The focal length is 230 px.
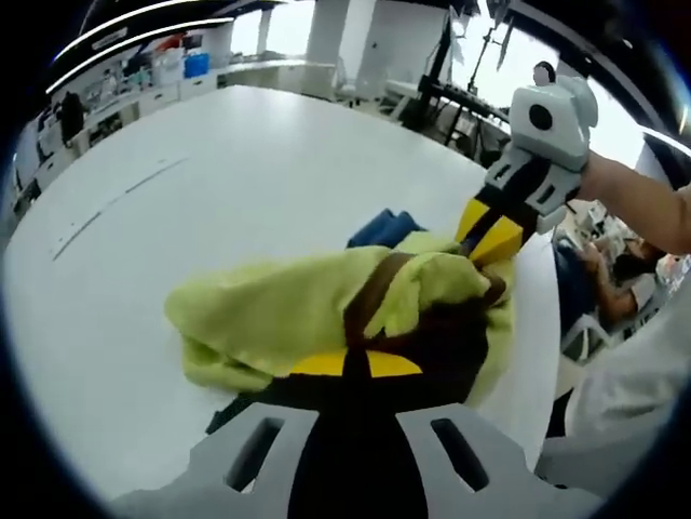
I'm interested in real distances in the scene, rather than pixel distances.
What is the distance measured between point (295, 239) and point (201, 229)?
0.095 m

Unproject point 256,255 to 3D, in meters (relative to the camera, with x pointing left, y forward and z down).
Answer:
(0.081, 0.177, 0.001)

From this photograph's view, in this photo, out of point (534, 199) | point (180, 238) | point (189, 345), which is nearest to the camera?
point (189, 345)

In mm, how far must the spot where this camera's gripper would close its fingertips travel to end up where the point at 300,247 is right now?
97

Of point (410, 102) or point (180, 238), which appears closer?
point (180, 238)

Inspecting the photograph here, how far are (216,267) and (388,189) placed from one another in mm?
211

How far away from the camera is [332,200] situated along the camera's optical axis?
23.9cm

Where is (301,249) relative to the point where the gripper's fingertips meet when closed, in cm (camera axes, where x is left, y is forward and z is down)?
(4.2, 6.5, -5.5)

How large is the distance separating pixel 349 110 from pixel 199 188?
1.413 ft

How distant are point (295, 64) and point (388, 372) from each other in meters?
3.185

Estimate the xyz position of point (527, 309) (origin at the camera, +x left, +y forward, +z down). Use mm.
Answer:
(-187, 190, 60)

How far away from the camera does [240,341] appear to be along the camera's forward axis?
113 millimetres

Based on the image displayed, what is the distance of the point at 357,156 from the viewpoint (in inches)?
12.58

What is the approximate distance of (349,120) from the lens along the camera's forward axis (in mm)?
436

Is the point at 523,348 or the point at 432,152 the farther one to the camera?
the point at 432,152

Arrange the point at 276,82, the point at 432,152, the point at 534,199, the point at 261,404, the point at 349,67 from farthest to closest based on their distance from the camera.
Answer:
the point at 349,67 → the point at 276,82 → the point at 432,152 → the point at 534,199 → the point at 261,404

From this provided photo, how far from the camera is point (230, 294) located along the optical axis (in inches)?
4.43

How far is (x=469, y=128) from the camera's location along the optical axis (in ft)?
5.759

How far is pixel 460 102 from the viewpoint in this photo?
0.476m

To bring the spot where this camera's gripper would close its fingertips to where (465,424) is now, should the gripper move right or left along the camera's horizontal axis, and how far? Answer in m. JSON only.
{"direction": "right", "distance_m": 0.036}

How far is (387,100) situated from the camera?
1901 mm

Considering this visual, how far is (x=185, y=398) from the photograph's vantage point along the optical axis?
0.305 feet

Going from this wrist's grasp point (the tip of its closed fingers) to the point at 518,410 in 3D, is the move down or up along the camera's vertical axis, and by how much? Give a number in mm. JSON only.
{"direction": "down", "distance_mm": 79}

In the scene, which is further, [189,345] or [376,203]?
[376,203]

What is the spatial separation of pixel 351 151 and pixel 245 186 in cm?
17.1

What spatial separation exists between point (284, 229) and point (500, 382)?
0.231 metres

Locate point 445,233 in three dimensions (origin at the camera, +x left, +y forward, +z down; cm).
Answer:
(-10.2, 24.3, -2.4)
